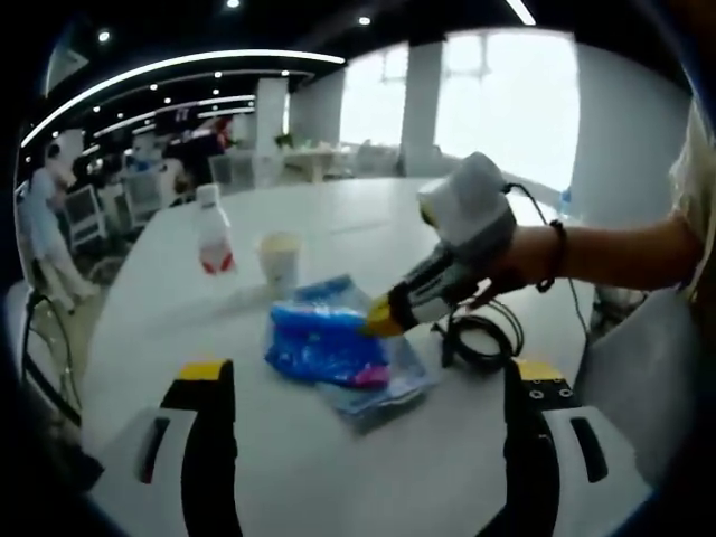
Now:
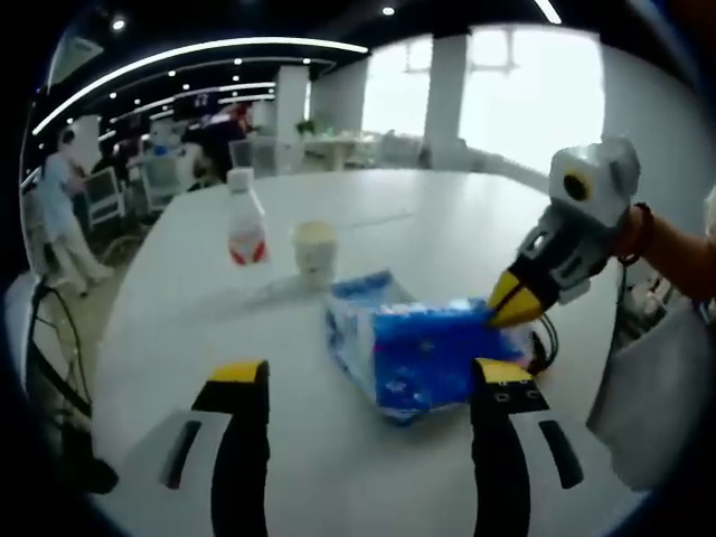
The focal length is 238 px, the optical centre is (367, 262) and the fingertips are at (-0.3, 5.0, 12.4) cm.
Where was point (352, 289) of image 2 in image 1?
[313, 293]
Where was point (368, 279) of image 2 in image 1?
[329, 284]
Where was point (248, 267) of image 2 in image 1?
[218, 276]
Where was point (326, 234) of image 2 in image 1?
[289, 244]
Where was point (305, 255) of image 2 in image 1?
[271, 264]
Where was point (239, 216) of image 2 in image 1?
[208, 229]
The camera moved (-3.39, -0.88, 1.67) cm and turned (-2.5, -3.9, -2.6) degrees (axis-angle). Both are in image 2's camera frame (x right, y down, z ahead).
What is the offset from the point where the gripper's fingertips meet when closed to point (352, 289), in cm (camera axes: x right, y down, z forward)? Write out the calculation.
In image 1: (313, 293)
Lens distortion: small
With the camera's turn undone = (313, 293) rotated by (2.5, 3.9, 2.6) degrees = (329, 280)
Parallax in x = 329 − 352 = -23 px
Pixels from centre = 329 − 367 = -38 px
Depth = (focal length × move right − pixels from centre × move ahead) / parallax = (238 × (-3.39) − (-38) × 1.67) / (-23) = (-806.82 − (-63.46)) / (-23) = -743.36 / (-23) = 32.3 cm
Right of the camera = (x − centre x) × depth / focal length = (352 − 367) × 32.3 / 238 = -2.0 cm
Down from the camera = (y − centre y) × depth / focal length = (289 − 262) × 32.3 / 238 = 3.7 cm
Offset = (right, down, depth) − fingertips = (-2.0, 3.7, 32.3) − (-0.3, 5.0, 12.4) = (-1.7, -1.3, 19.9) cm
Between the fingers? no
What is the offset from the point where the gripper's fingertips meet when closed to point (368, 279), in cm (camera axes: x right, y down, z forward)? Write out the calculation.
In image 1: (329, 284)
Lens distortion: small
With the camera's turn undone = (329, 284) rotated by (2.5, 3.9, 2.6) degrees = (345, 272)
Parallax in x = 345 − 368 = -23 px
Pixels from centre = 345 − 367 = -22 px
Depth = (focal length × move right − pixels from centre × move ahead) / parallax = (238 × (-3.39) − (-22) × 1.67) / (-23) = (-806.82 − (-36.74)) / (-23) = -770.08 / (-23) = 33.5 cm
Right of the camera = (x − centre x) × depth / focal length = (368 − 367) × 33.5 / 238 = 0.1 cm
Down from the camera = (y − centre y) × depth / focal length = (279 − 262) × 33.5 / 238 = 2.4 cm
Offset = (right, down, depth) − fingertips = (0.1, 2.4, 33.5) − (-0.3, 5.0, 12.4) = (0.4, -2.6, 21.1) cm
Between the fingers? no
